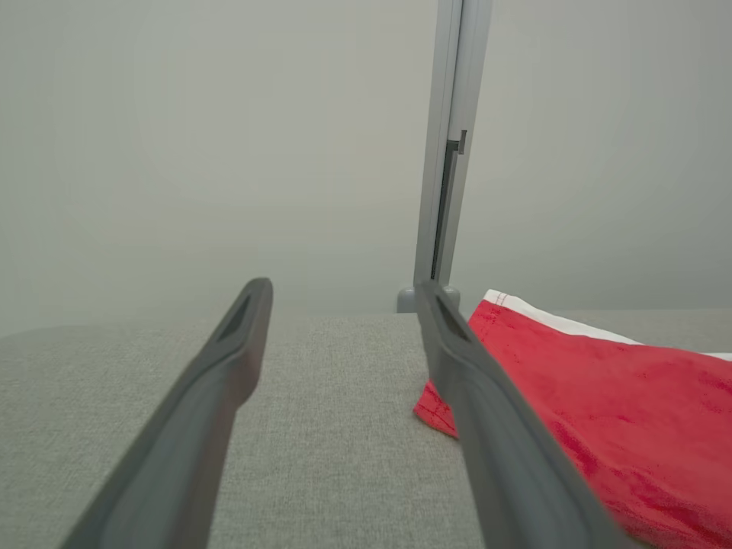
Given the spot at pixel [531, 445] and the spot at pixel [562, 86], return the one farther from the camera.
The spot at pixel [562, 86].
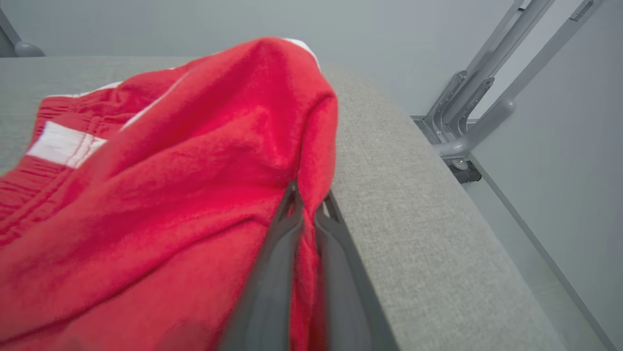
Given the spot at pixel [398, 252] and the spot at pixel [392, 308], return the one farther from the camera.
The spot at pixel [398, 252].
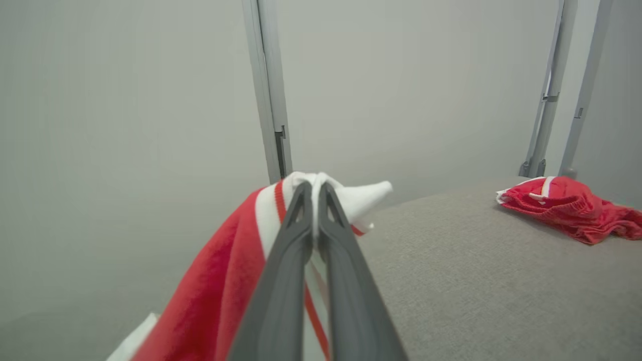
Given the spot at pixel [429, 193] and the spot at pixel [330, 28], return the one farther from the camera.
The spot at pixel [429, 193].
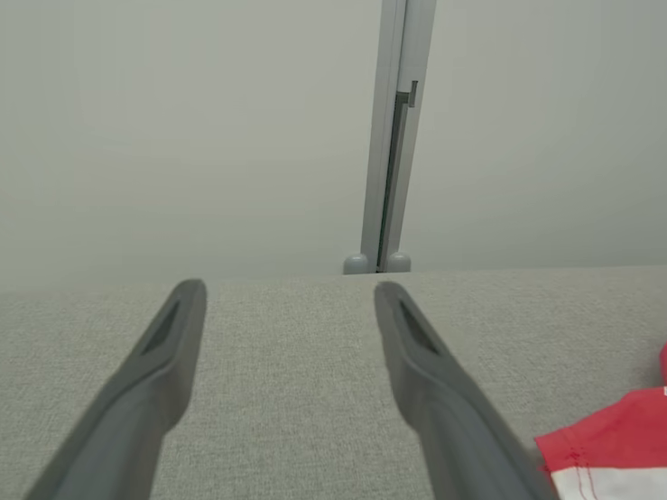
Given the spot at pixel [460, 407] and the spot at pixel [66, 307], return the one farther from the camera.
The spot at pixel [66, 307].
